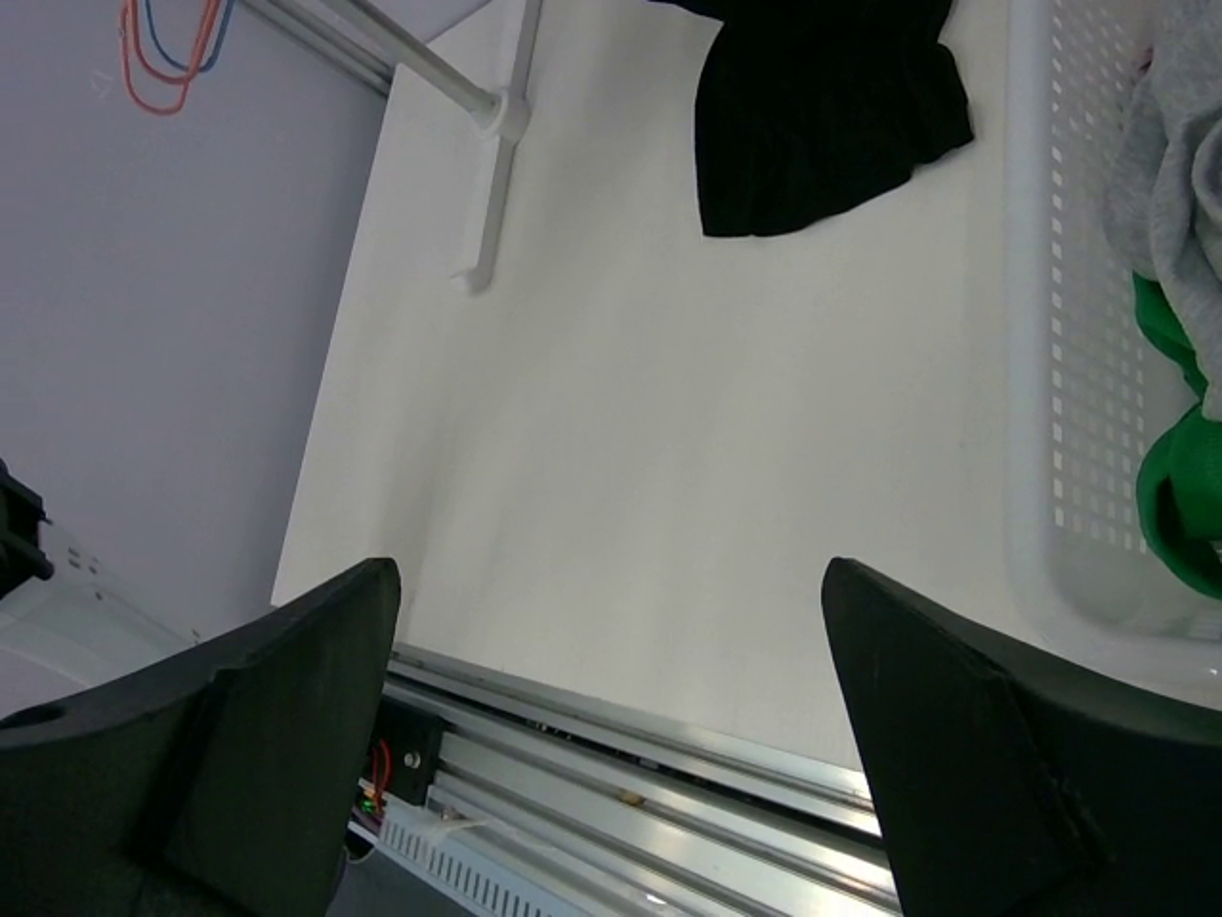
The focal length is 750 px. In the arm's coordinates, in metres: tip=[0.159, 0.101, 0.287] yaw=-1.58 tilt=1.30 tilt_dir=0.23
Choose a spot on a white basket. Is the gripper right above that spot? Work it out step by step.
White basket: at (1096, 392)
Spot straight below the gripper: (1010, 654)
Error right in the picture ≈ 0.065 m
Error up in the picture ≈ 0.091 m
Picture right, in the arm's axes = (cos(yaw), sin(yaw)) = (cos(-1.58), sin(-1.58)) = (-0.009, -1.000)
Picture up, in the arm's axes = (-sin(yaw), cos(yaw)) = (1.000, -0.009)
Move = error right * picture right + error up * picture up = 0.065 * (-0.009, -1.000) + 0.091 * (1.000, -0.009) = (0.090, -0.066) m
New position = tip + move = (0.159, 0.101) + (0.090, -0.066) = (0.249, 0.035) m
Distance to move = sqrt(0.090^2 + (-0.066)^2) = 0.112 m
Lined up (within 0.02 m)? 0.112 >= 0.02, so no
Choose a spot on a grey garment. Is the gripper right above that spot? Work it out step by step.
Grey garment: at (1165, 182)
Spot straight below the gripper: (1010, 654)
Error right in the picture ≈ 0.104 m
Error up in the picture ≈ 0.138 m
Picture right, in the arm's axes = (cos(yaw), sin(yaw)) = (cos(-1.58), sin(-1.58)) = (-0.009, -1.000)
Picture up, in the arm's axes = (-sin(yaw), cos(yaw)) = (1.000, -0.009)
Move = error right * picture right + error up * picture up = 0.104 * (-0.009, -1.000) + 0.138 * (1.000, -0.009) = (0.137, -0.105) m
New position = tip + move = (0.159, 0.101) + (0.137, -0.105) = (0.296, -0.004) m
Distance to move = sqrt(0.137^2 + (-0.105)^2) = 0.173 m
Lined up (within 0.02 m)? 0.173 >= 0.02, so no
